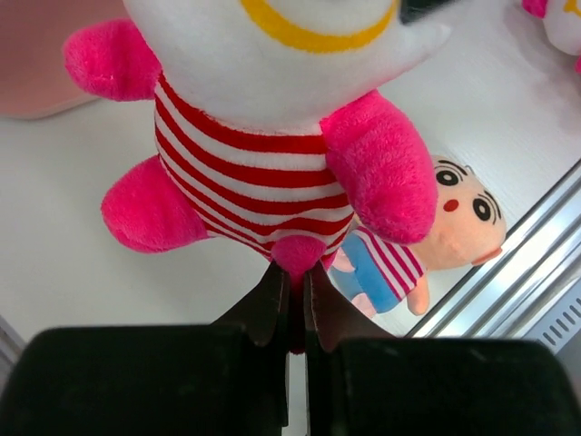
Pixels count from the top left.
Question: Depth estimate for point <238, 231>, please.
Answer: It's roughly 135 millimeters from the lens.

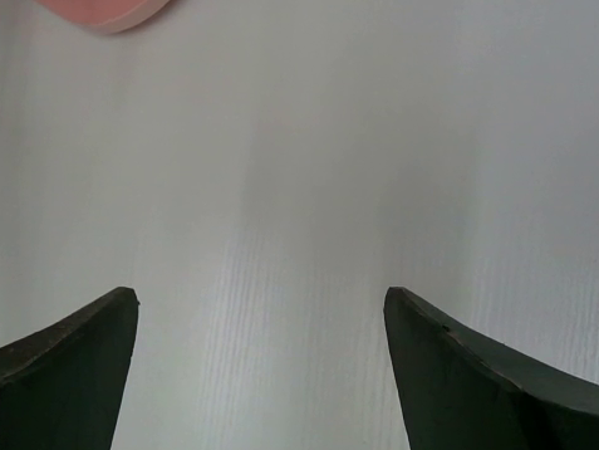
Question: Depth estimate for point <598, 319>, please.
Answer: It's roughly 251 millimeters from the lens.

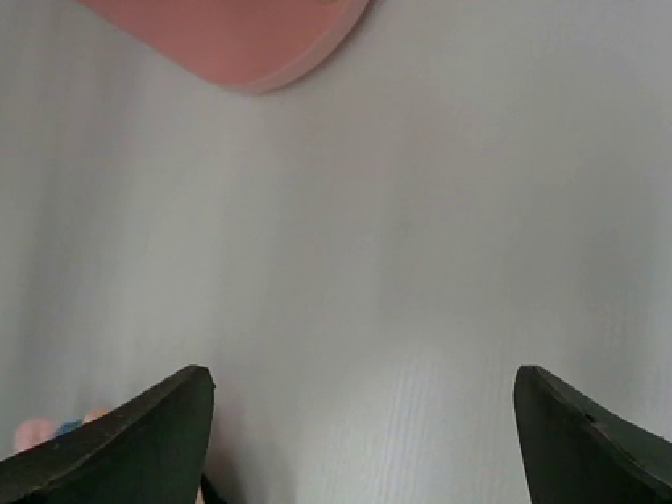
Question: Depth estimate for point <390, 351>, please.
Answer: It's roughly 350 millimeters from the lens.

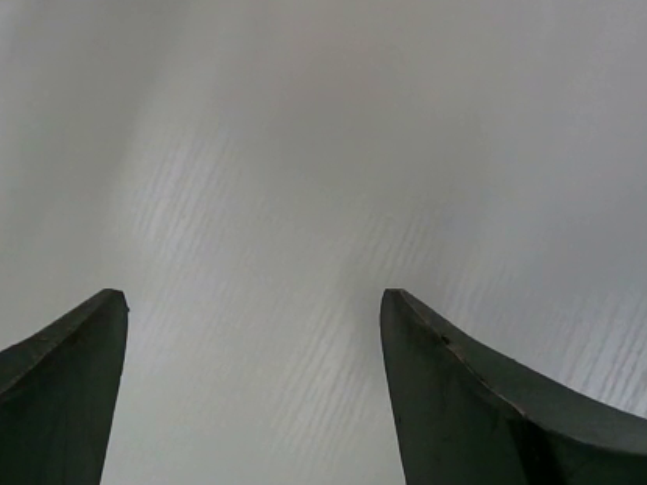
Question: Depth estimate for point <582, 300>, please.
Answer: It's roughly 257 millimeters from the lens.

